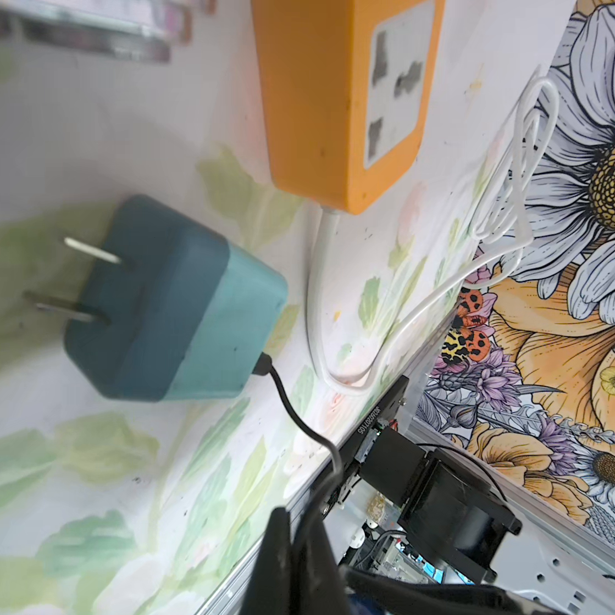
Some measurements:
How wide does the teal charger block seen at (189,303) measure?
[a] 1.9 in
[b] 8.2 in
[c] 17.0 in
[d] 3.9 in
[a]

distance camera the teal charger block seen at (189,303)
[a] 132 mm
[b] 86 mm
[b]

